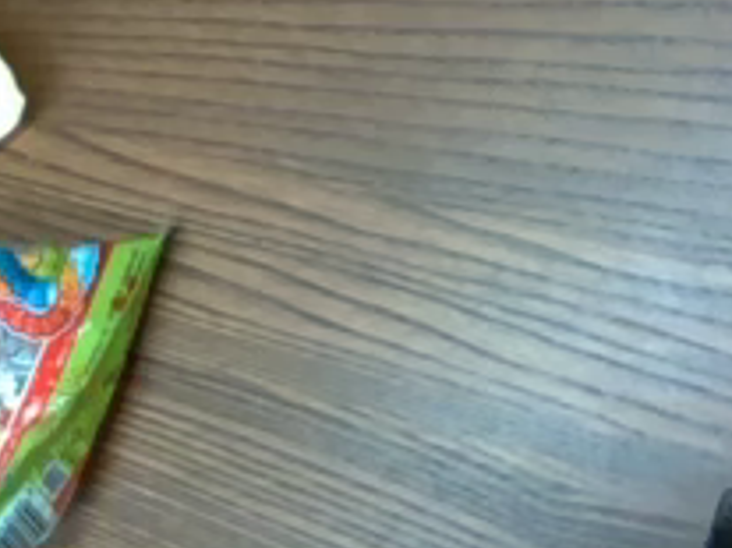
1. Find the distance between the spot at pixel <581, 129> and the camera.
~14.9 inches
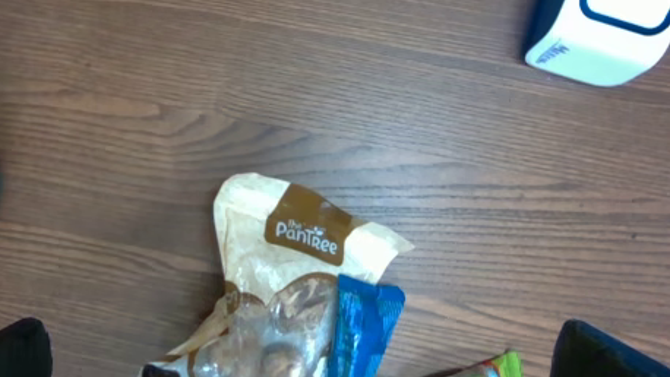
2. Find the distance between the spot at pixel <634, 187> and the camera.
~17.5 inches
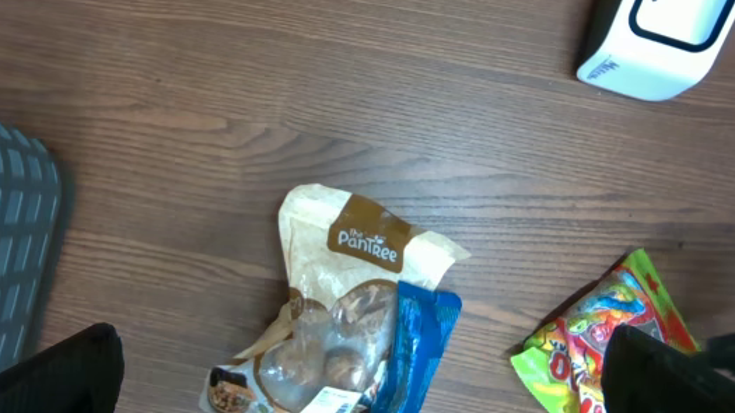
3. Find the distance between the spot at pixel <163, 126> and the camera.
~16.0 inches
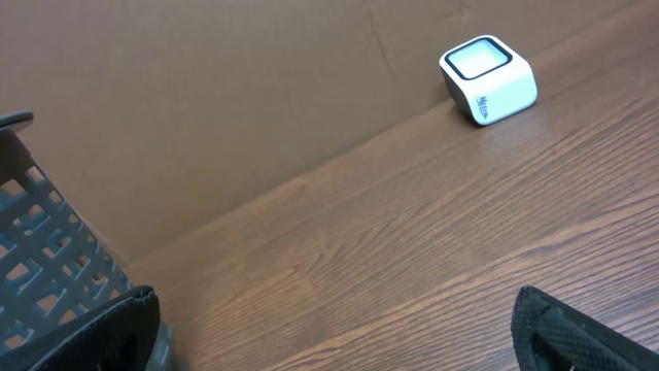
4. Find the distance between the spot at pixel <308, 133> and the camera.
~24.5 inches
